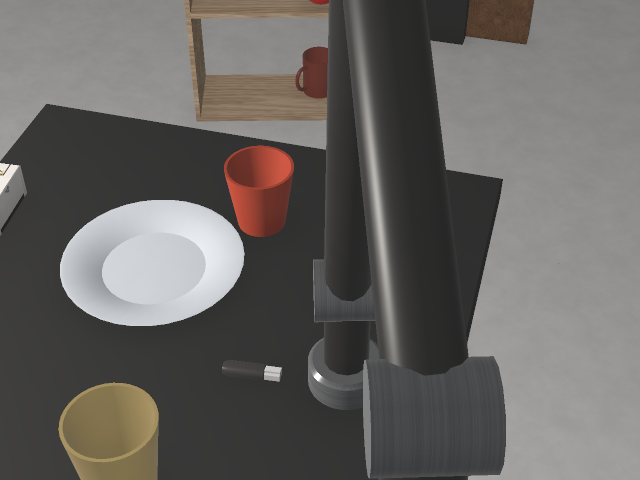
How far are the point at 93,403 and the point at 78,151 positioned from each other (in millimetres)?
463

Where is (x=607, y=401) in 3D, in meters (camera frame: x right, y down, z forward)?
(0.552, 0.310, 2.000)

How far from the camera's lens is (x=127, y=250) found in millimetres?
1098

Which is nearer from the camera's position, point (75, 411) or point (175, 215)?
point (75, 411)

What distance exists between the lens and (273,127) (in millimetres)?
2652

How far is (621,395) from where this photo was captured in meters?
2.010

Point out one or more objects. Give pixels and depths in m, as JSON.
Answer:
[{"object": "plate", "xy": [152, 262], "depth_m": 1.085}]

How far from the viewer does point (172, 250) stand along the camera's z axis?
1098 mm

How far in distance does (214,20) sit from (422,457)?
2.714 metres

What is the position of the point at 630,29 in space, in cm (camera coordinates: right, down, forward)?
(89.3, -60.5, 299.5)

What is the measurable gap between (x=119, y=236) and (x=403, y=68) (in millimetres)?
676

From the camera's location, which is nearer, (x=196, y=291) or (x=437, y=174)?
(x=437, y=174)

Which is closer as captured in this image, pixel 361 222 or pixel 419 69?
pixel 419 69

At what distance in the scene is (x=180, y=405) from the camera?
95.1 centimetres

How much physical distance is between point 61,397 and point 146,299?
13.7cm

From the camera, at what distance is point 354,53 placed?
0.500 meters

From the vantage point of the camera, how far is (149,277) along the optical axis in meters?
1.068

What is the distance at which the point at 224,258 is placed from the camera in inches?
42.45
